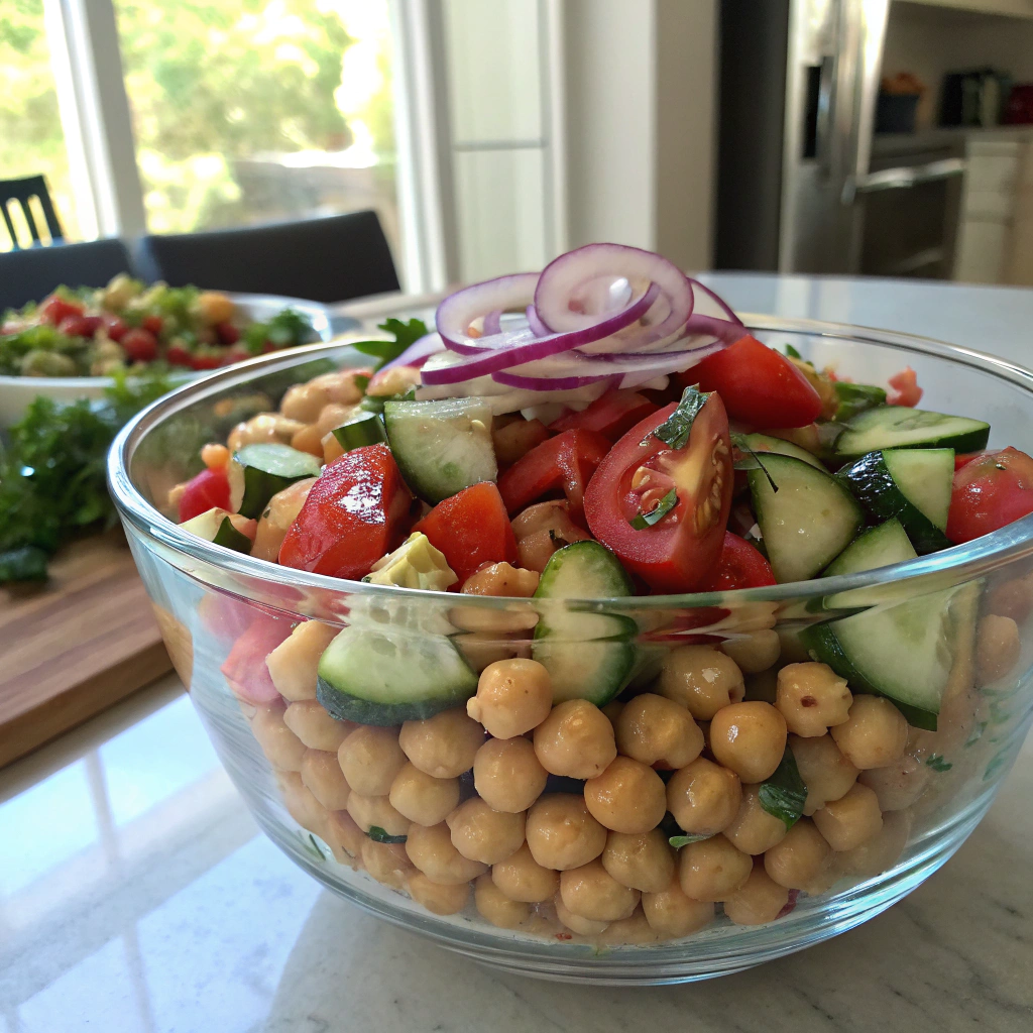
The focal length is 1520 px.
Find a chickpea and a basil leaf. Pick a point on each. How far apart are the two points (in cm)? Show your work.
Chickpea: at (658, 731), depth ≈ 21.9 cm
Basil leaf: at (784, 791), depth ≈ 22.4 cm
Gap in the image plane ≈ 2.1 cm
Depth gap = 22.4 − 21.9 = 0.5 cm
Total distance = √(gap in the image plane² + depth gap²) = √(2.1² + 0.5²) = 2.2 cm
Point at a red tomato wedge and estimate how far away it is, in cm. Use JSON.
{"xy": [653, 481], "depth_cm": 24.1}
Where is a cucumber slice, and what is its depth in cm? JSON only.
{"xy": [587, 633], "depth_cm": 20.4}
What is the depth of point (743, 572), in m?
0.24
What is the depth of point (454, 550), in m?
0.25
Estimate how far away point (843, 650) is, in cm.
21.3
